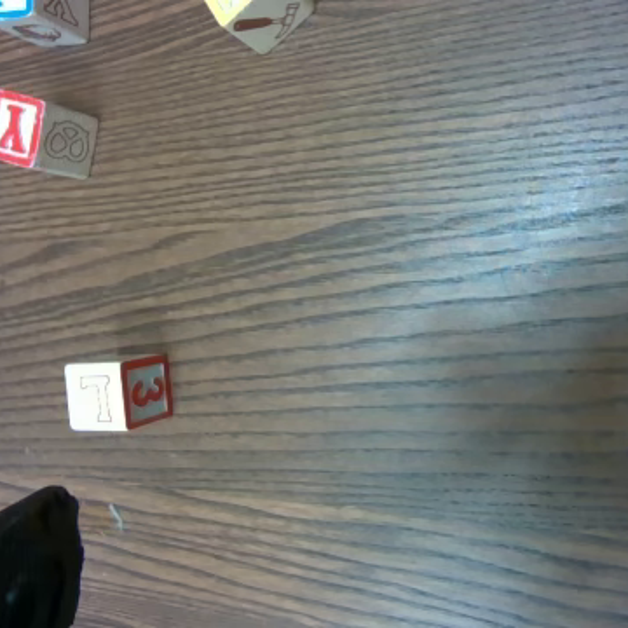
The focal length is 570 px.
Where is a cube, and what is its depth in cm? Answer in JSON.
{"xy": [121, 391], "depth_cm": 23.4}
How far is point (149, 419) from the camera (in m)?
0.249
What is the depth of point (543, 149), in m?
0.204
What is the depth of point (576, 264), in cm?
20.3
